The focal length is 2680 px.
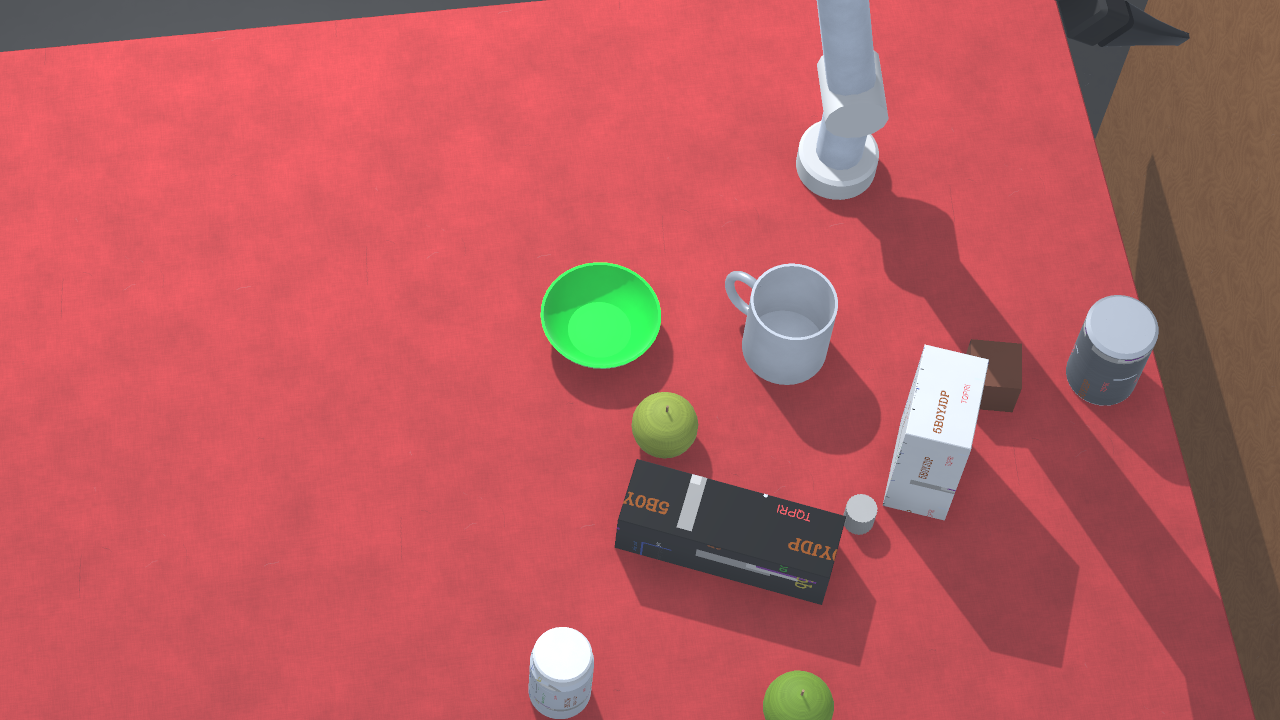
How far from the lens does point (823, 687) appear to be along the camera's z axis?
2.557 m

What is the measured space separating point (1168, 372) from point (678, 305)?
0.765 m

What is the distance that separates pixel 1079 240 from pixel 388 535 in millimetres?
809

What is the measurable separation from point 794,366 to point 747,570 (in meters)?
0.231

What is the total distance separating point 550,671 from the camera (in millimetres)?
2502

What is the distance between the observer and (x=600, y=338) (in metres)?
2.779

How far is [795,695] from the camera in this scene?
2543 millimetres

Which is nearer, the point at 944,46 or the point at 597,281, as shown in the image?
the point at 597,281

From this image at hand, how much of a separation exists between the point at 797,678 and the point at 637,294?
0.464 meters

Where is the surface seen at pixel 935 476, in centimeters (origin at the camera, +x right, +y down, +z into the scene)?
(29.0, 11.4, 262.9)

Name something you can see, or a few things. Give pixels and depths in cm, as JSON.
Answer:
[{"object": "box", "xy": [729, 531], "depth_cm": 261.5}, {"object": "mug", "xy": [786, 321], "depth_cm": 280.1}]

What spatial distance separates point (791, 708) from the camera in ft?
8.332

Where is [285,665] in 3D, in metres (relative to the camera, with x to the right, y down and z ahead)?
(-0.343, 0.296, 2.595)

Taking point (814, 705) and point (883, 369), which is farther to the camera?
point (883, 369)

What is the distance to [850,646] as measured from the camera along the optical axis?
2.637m

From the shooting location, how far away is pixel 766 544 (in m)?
2.610

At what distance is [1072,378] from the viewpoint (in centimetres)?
277.2
